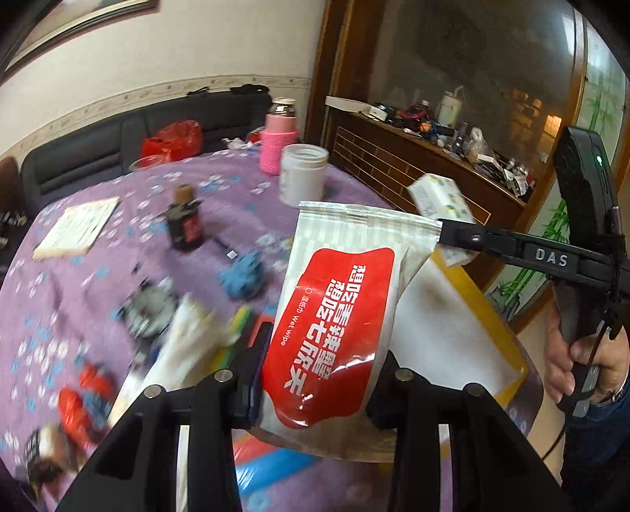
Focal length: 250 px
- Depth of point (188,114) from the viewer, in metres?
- about 1.112m
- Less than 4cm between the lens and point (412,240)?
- no
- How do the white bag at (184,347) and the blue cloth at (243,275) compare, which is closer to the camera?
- the white bag
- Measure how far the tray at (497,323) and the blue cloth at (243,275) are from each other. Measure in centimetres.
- about 34.2cm
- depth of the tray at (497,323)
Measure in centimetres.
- about 25.9cm
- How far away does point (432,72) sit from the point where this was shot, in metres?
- about 0.850m
